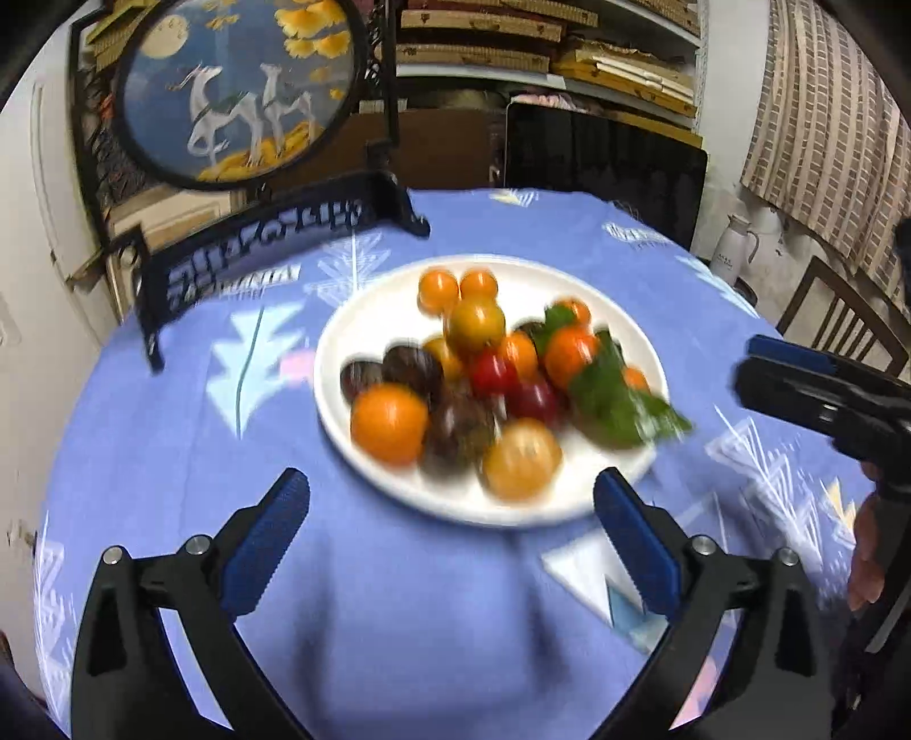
- Teleop here, how wide is the dark round fruit near <409, 366> so I can set the jaws? Report lengths in inches. Leave out the unit.
= 0.9
- The dark round fruit near <409, 366> — real length? Report lengths in inches. Leave out the unit.
= 1.5
